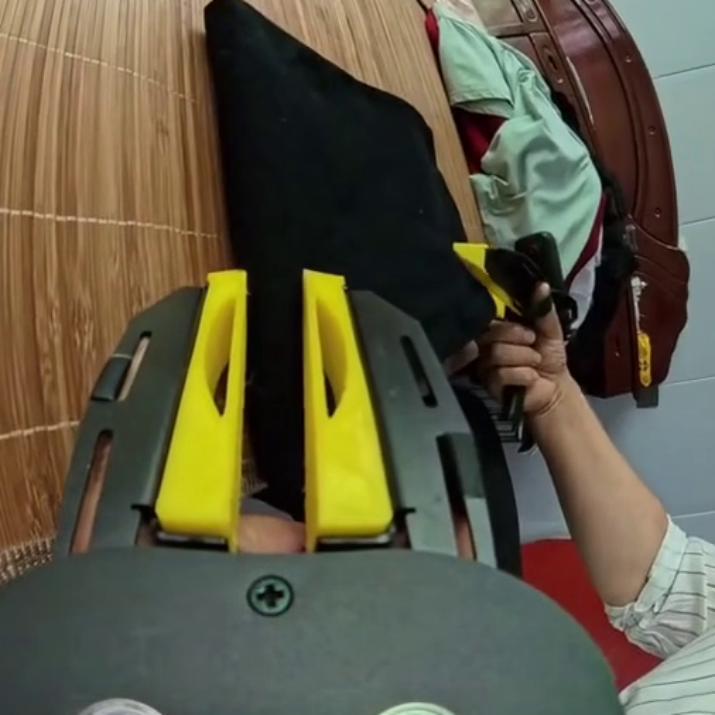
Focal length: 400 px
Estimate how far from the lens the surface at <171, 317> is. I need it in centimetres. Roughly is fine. 9 cm, roughly.
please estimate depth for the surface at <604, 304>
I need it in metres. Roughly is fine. Somewhere near 0.82 m.
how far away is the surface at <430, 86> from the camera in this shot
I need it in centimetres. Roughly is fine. I'd estimate 51 cm.
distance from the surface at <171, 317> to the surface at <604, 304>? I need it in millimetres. Straight line: 948 mm.
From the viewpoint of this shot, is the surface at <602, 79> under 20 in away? no
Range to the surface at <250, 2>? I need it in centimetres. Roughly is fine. Close to 18 cm.
